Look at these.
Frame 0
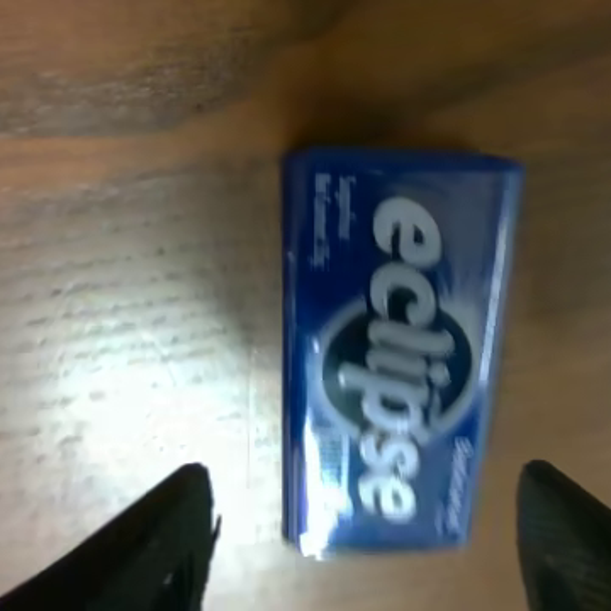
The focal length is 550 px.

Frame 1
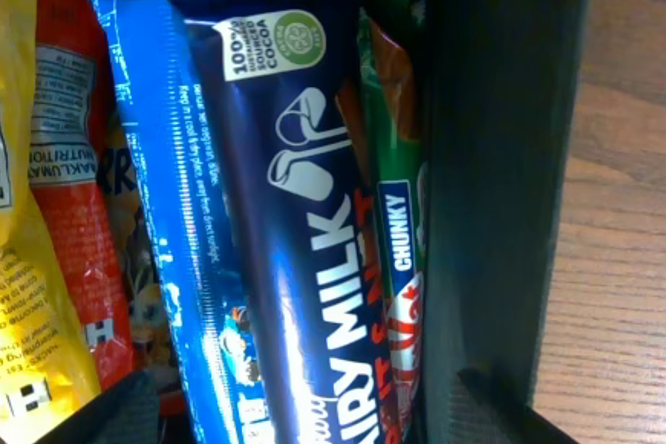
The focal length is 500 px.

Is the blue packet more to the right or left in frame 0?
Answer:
Right.
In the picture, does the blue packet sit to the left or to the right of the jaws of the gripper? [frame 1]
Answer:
Left.
